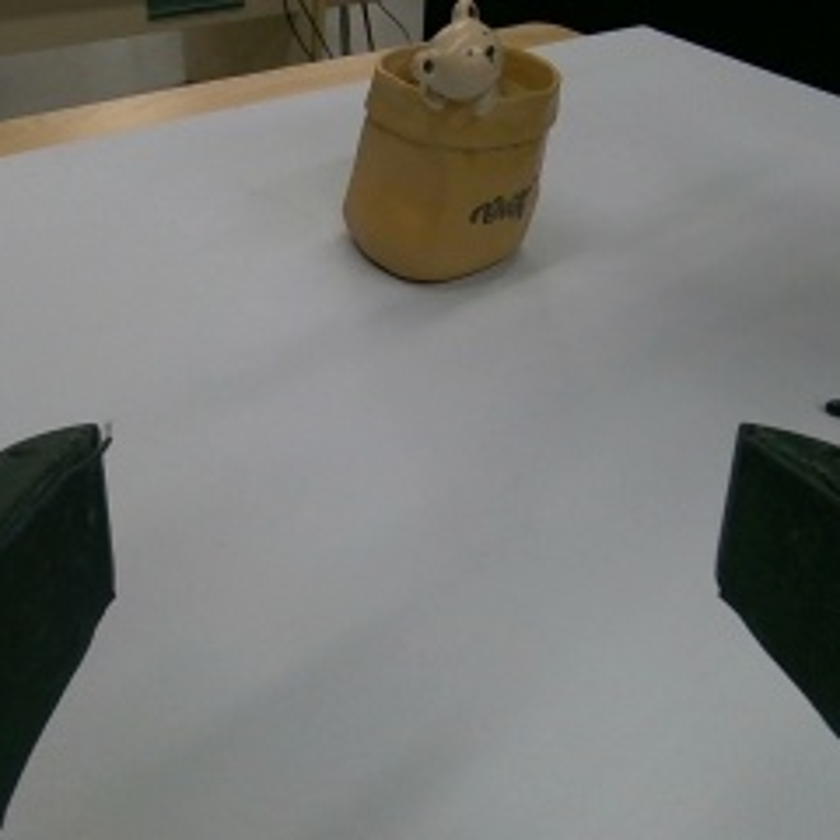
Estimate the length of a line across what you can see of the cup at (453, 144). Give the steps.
True span ~ 7.4 cm
Edge pixels: (364, 123), (541, 165)
Span in the image = sqrt((541 - 364)**2 + (165 - 123)**2) = 182 px
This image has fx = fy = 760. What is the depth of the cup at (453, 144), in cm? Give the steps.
Depth = focal length * true span / span in the image = 760 * 7.4 / 182 = 30.9 cm
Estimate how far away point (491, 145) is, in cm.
28.8
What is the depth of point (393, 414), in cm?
26.5
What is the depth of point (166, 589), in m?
0.207
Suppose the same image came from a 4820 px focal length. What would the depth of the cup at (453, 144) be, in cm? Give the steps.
Depth = focal length * true span / span in the image = 4820 * 7.4 / 182 = 196.0 cm
